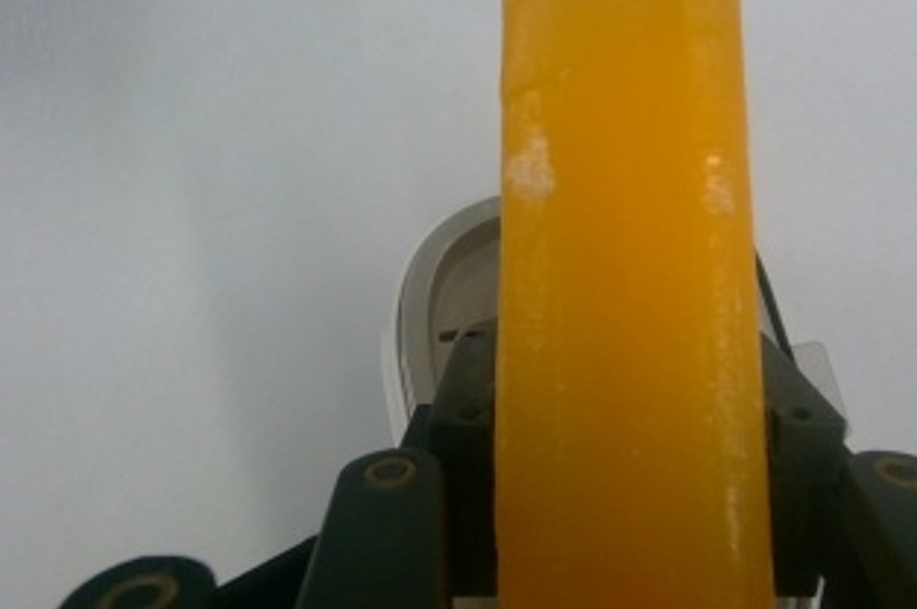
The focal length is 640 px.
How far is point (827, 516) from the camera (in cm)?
7.5
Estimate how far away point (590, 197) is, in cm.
7.3
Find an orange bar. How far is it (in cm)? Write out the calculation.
Location: (634, 493)
Edges: (503, 337), (757, 329)
Span in the image = √((757 - 503)² + (337 - 329)²) = 254 px
Physical span ≈ 2.9 cm
Depth = focal length · physical span / span in the image = 640 · 2.9 / 254 = 7.3 cm
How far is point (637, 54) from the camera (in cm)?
7.4
